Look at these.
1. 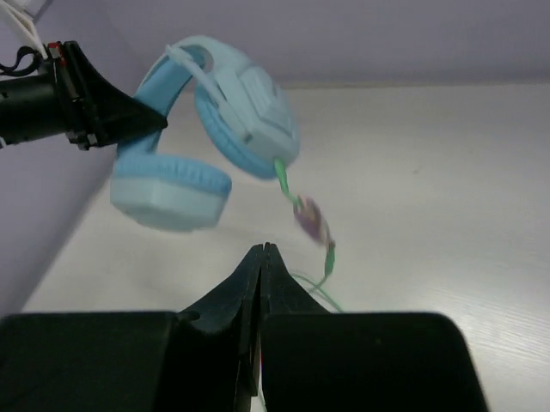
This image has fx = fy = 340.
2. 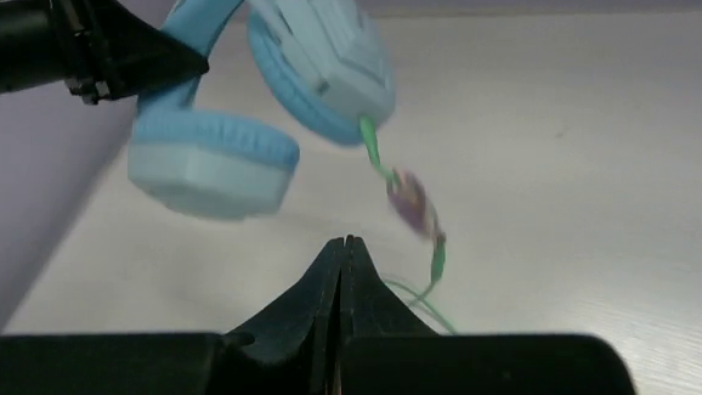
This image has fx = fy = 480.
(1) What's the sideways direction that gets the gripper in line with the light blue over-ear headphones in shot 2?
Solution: Left
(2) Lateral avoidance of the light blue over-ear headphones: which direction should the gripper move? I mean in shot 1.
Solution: Right
